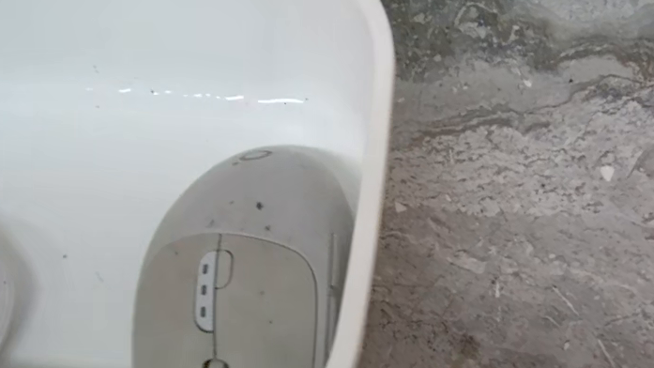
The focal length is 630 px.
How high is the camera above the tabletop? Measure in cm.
20.8
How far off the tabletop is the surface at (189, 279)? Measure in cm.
4.0
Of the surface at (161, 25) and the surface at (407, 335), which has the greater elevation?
surface at (161, 25)
